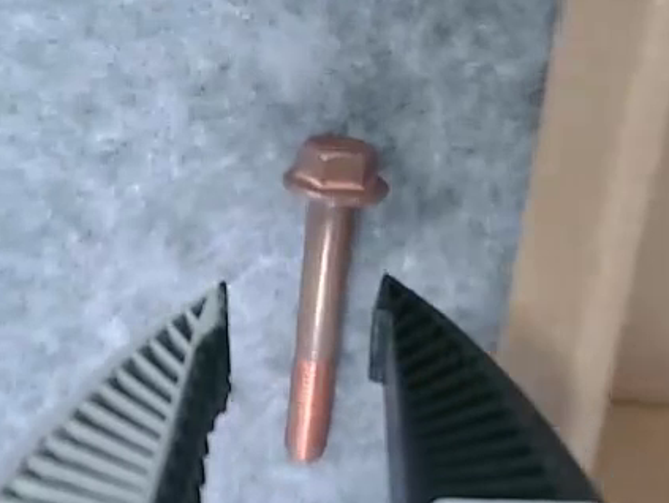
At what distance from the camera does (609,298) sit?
11.0 centimetres

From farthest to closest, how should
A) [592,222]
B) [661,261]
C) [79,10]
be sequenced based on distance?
[661,261]
[79,10]
[592,222]

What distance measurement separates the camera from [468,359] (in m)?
0.104

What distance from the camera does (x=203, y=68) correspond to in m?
0.138

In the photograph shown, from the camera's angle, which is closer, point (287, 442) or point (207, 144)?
point (207, 144)

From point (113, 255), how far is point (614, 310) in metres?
0.098

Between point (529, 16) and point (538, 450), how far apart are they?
0.284 feet

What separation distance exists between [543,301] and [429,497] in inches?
2.42

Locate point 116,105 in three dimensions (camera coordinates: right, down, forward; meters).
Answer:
(-0.043, -0.029, 0.140)

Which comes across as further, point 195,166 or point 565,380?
point 195,166

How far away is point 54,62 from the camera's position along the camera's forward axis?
136mm

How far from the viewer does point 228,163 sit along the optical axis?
14.5 cm

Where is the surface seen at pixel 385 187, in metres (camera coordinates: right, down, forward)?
(0.010, -0.012, 0.137)

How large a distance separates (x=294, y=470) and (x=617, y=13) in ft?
0.391

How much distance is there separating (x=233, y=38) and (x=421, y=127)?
4.1cm

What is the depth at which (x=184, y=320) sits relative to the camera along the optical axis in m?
0.115

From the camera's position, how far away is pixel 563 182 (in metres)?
0.125

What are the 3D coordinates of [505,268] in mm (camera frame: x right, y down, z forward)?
(37, 4, 156)

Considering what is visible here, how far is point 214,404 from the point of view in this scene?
11.3cm

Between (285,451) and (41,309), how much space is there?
0.210ft

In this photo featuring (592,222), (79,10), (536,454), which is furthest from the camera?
(79,10)

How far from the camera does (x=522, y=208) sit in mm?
151

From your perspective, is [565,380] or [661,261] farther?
[661,261]
